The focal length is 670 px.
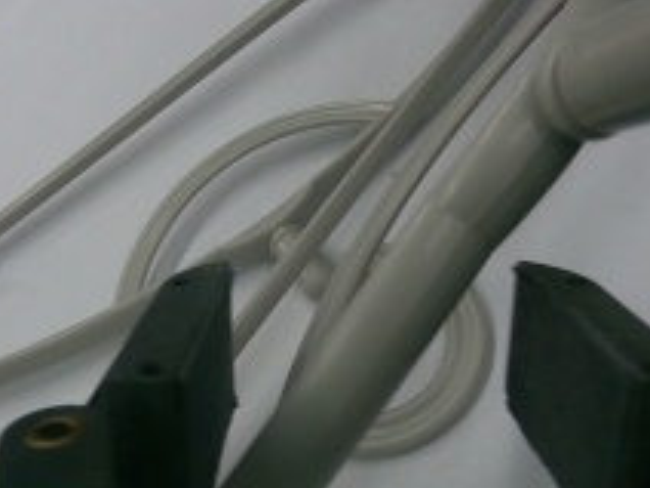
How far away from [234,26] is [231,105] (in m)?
0.059

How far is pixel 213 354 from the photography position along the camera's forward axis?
0.090 m

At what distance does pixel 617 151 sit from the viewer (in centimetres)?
20.8

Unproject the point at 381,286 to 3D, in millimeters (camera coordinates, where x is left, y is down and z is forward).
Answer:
(-8, 6, 92)

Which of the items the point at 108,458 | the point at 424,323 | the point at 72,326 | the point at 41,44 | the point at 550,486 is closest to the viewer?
the point at 108,458

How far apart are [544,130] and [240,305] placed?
151 mm

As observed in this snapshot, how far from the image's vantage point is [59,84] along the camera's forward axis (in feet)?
1.157

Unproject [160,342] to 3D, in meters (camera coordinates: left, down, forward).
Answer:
(0.021, 0.012, 0.082)

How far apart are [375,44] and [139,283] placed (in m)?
0.139

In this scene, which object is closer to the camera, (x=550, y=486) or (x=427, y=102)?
(x=550, y=486)

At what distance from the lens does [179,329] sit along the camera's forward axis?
8.6 centimetres

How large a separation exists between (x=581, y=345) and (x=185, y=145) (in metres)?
0.229

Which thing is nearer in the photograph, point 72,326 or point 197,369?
point 197,369

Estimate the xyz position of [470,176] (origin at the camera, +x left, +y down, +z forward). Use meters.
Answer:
(-0.019, -0.009, 0.090)

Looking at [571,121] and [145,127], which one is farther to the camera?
[145,127]

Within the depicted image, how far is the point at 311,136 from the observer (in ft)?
0.858

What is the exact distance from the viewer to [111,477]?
0.207 ft

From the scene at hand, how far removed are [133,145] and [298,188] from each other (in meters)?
0.099

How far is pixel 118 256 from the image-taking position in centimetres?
25.9

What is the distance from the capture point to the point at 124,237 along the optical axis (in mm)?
264

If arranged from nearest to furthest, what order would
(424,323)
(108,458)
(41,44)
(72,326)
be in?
(108,458) → (424,323) → (72,326) → (41,44)

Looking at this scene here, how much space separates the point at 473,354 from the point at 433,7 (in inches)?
6.50

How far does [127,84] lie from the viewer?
0.331 m
